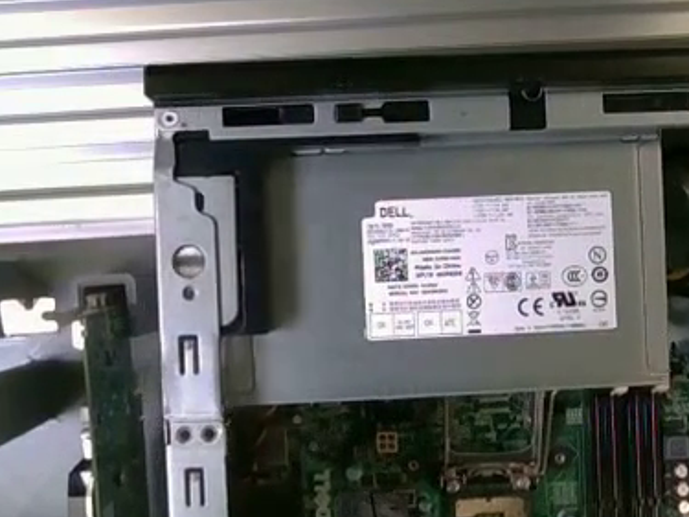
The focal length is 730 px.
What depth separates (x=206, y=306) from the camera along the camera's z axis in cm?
20.6

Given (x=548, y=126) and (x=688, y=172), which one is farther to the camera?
(x=688, y=172)

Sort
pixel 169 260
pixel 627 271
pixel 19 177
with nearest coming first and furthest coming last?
pixel 169 260 → pixel 627 271 → pixel 19 177

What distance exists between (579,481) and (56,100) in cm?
33.3

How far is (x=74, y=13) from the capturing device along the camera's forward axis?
376 millimetres

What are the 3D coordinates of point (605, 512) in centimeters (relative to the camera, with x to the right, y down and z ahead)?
(13.2, 12.8, 36.4)

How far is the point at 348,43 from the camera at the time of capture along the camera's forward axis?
379mm

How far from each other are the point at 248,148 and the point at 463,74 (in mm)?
67

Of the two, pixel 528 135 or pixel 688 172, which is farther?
pixel 688 172

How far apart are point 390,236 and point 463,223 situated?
23 mm

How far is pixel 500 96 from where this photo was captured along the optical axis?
217mm

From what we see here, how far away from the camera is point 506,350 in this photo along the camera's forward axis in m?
0.225

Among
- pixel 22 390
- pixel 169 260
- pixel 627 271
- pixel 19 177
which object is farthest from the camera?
pixel 19 177

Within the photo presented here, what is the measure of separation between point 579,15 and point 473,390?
24.1 cm

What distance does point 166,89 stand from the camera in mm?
208

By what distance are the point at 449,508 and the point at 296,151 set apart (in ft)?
0.732

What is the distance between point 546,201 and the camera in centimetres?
22.7

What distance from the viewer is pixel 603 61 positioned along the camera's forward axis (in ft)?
0.718

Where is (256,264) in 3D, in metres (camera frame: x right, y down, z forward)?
(-0.026, 0.002, 0.214)

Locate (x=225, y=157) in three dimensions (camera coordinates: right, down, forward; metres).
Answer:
(-0.035, -0.029, 0.211)

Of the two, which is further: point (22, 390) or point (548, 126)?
point (22, 390)

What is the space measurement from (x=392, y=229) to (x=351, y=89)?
1.71 inches

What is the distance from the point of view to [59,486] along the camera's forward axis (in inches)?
14.20
